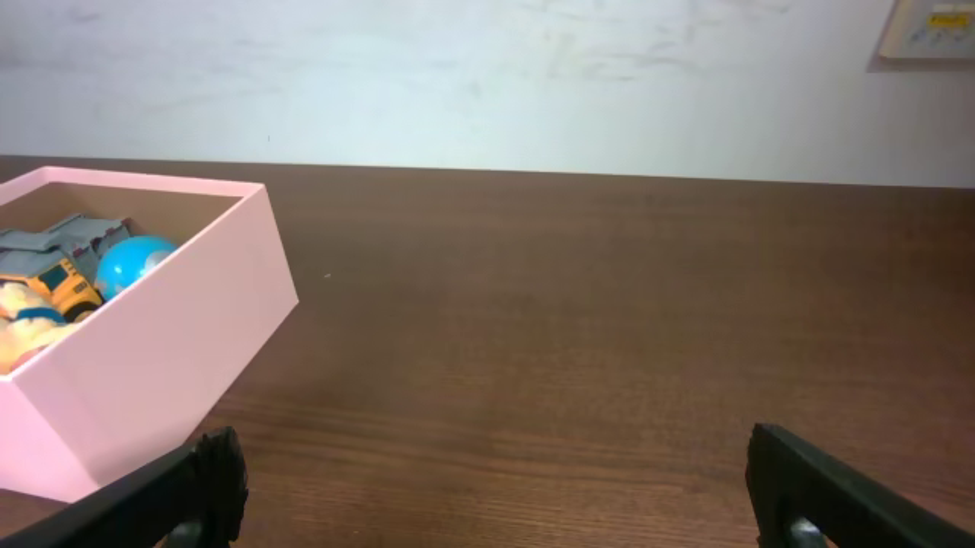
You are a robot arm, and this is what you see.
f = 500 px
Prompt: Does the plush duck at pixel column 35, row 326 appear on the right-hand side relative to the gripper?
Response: No.

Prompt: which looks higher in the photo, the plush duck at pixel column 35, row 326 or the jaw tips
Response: The plush duck at pixel column 35, row 326.

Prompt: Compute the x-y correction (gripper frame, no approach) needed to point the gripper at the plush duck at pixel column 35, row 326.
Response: Left: 265 millimetres, down: 78 millimetres.

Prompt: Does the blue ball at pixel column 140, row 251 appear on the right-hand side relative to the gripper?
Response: No.

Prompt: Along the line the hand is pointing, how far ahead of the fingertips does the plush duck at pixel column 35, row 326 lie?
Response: 175 millimetres.

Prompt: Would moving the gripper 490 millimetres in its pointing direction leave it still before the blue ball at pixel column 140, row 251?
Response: No.

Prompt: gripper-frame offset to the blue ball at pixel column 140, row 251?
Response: Left: 237 millimetres, down: 56 millimetres, forward: 239 millimetres.

